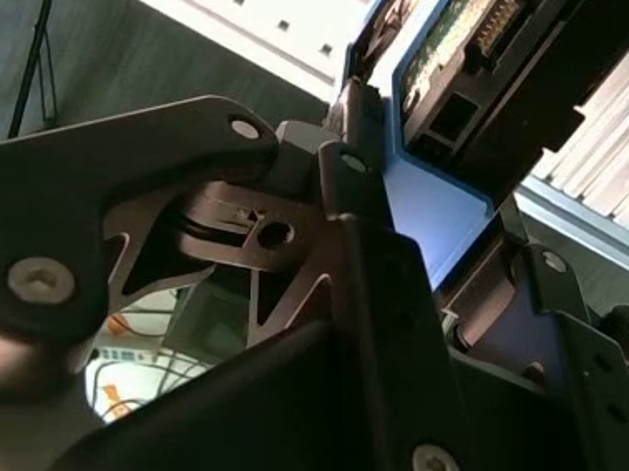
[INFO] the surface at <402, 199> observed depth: 131 mm
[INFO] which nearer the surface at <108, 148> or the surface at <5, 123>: the surface at <108, 148>
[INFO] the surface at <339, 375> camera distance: 79 mm
